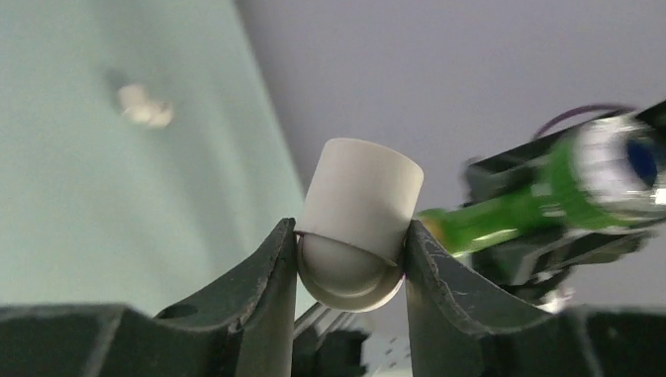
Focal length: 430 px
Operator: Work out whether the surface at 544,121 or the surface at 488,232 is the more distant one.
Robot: surface at 544,121
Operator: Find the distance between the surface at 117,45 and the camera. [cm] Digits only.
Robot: 59.7
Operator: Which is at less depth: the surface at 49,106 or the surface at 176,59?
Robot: surface at 49,106
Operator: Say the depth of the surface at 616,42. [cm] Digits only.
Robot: 66.7
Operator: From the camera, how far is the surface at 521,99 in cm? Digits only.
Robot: 75.0
